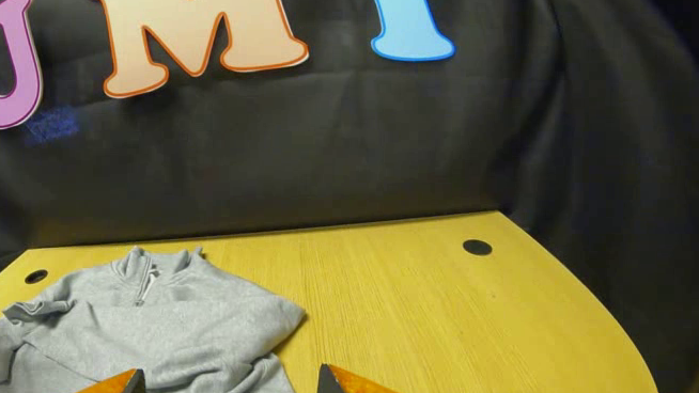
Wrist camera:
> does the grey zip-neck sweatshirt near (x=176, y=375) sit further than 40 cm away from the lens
No.
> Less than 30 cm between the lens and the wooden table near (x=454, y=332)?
No.
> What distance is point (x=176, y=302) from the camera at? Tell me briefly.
Looking through the camera, point (x=176, y=302) is about 38.9 cm away.
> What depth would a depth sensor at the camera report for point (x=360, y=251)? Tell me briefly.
From the lens, point (x=360, y=251) is about 59.8 cm away.
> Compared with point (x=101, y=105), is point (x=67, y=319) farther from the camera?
No.
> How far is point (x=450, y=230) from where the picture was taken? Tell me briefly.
Along the camera's viewing axis, point (x=450, y=230) is 67.8 cm out.
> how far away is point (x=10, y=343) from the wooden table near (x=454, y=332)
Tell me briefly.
The Euclidean distance from the wooden table near (x=454, y=332) to point (x=10, y=343) measures 60.6 cm.
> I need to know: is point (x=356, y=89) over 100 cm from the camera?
No.
